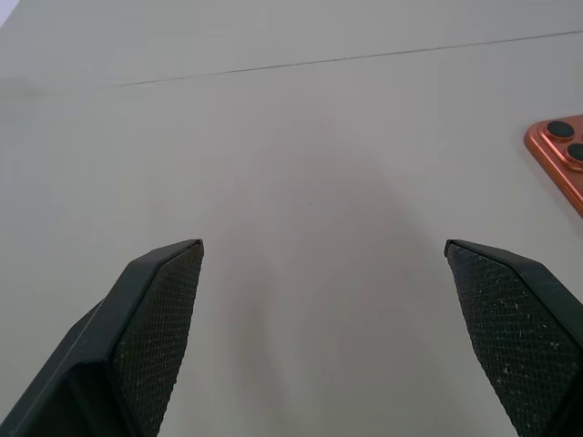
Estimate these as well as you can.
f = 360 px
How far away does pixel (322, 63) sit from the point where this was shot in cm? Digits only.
26
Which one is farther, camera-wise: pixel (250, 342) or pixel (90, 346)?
pixel (250, 342)
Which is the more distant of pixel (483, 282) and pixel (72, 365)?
pixel (483, 282)
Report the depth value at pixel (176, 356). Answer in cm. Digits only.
8
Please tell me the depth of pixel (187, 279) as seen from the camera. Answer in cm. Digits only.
9
